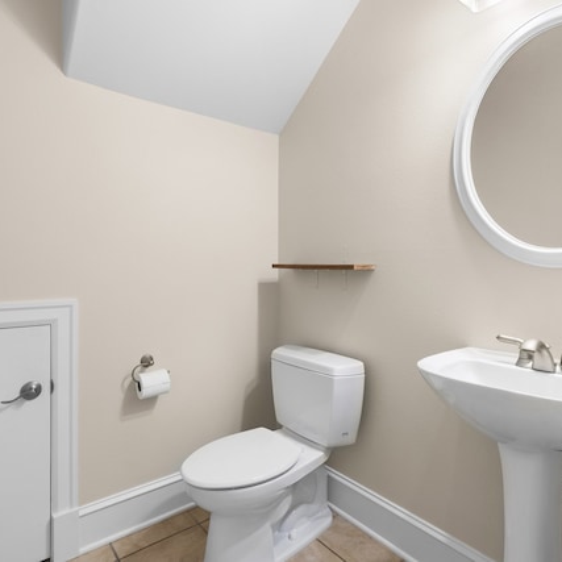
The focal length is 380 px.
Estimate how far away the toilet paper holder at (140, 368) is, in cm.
169.4
